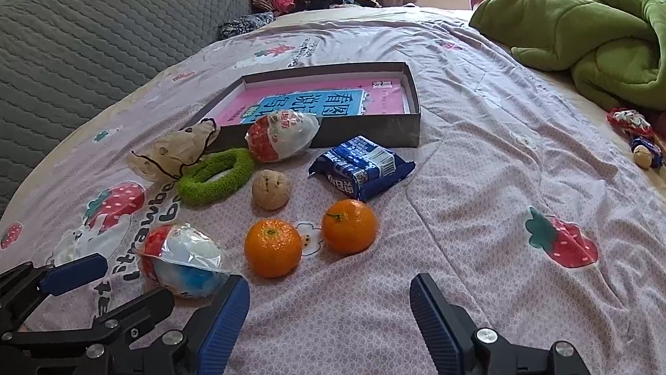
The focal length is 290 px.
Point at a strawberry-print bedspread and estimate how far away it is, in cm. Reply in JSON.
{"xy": [536, 227], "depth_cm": 17.8}
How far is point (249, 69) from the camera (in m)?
0.60
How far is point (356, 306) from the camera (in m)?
0.17
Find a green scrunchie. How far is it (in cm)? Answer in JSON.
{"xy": [194, 191], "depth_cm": 24.2}
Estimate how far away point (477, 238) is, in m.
0.19
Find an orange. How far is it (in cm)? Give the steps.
Pixel: (273, 248)
Edges: (244, 248), (302, 248)
Apparent size = 302 − 244 = 58 px
True size ≈ 3.9 cm
Depth = focal length × true size / apparent size = 290 × 3.9 / 58 = 19.5 cm
